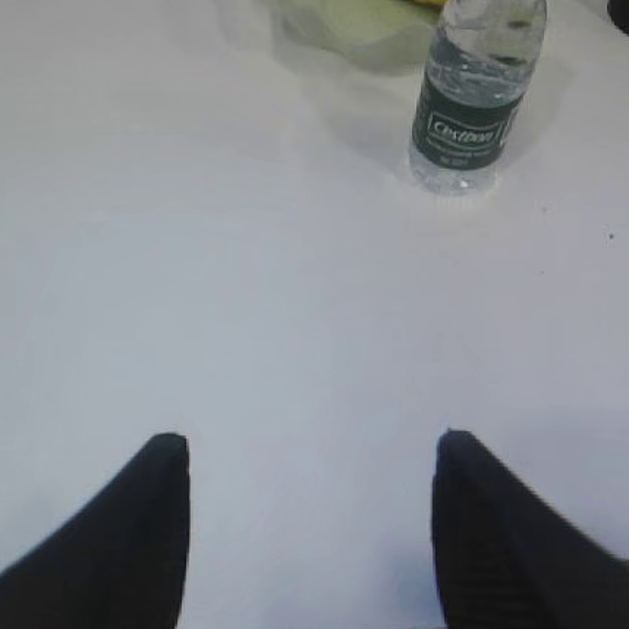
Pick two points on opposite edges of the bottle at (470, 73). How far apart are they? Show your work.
Real span ≈ 5.7 cm
Edge pixels: (429, 61), (524, 90)
Span in the image = √((524 − 429)² + (90 − 61)²) = 99 px
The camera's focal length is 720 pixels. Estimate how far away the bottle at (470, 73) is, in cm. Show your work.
Distance = focal length × real span ÷ span in the image = 720 × 5.7 ÷ 99 = 41.5 cm
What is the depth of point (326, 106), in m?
0.528
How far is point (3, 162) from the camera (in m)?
0.499
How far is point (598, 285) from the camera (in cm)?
44.9
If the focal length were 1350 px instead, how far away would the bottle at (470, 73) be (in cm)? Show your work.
Distance = focal length × real span ÷ span in the image = 1350 × 5.7 ÷ 99 = 77.7 cm
